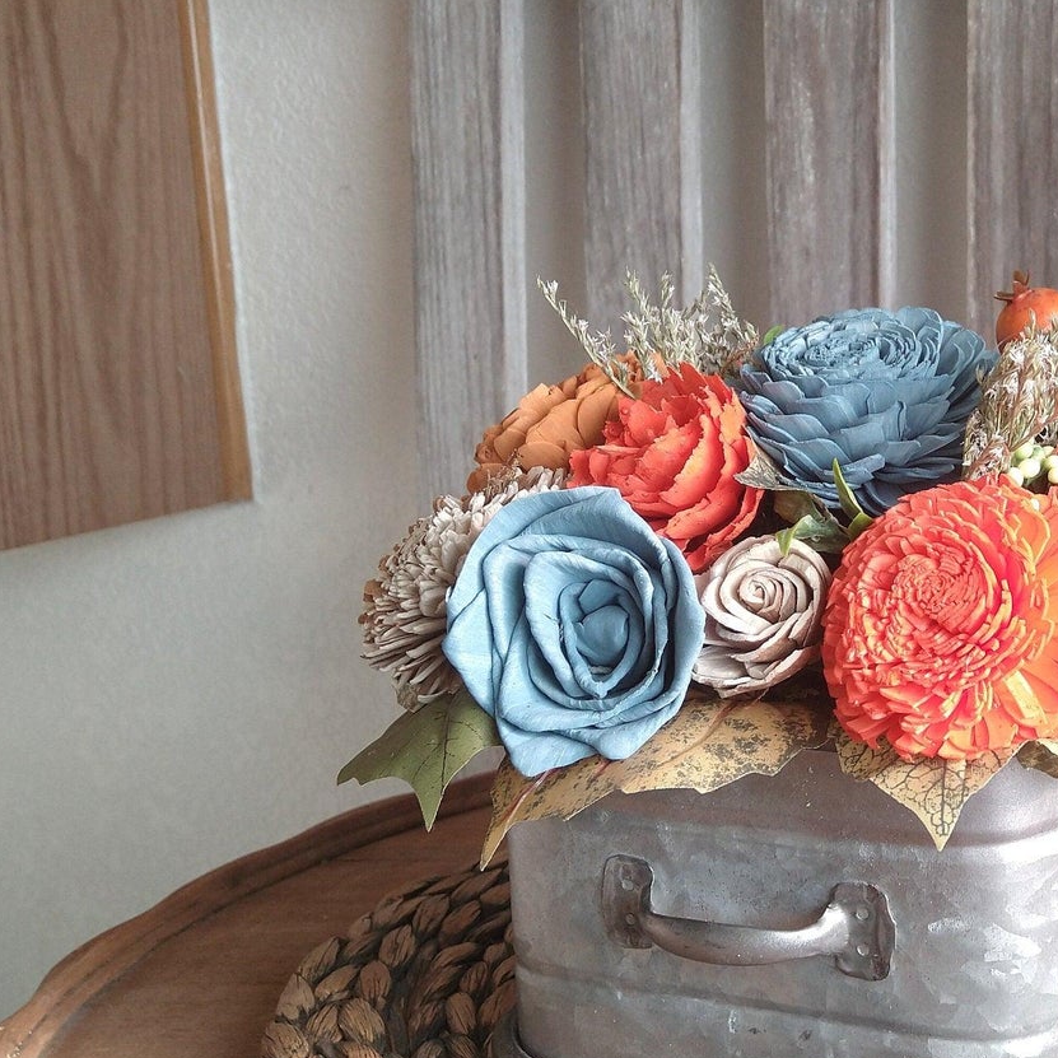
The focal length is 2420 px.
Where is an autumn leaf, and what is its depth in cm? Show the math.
Location: (671, 758)
Endpoints: (489, 816), (830, 708)
Span in the image = sqrt((830 - 489)**2 + (816 - 708)**2) = 358 px
Real span ~ 8.4 cm
Distance = focal length * real span / span in the image = 2420 * 8.4 / 358 = 56.8 cm
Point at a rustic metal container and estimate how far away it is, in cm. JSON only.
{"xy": [867, 964], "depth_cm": 58.1}
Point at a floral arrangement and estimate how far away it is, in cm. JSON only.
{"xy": [865, 567], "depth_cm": 54.9}
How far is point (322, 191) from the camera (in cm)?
121.4
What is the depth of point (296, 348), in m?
1.239
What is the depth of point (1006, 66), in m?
1.017
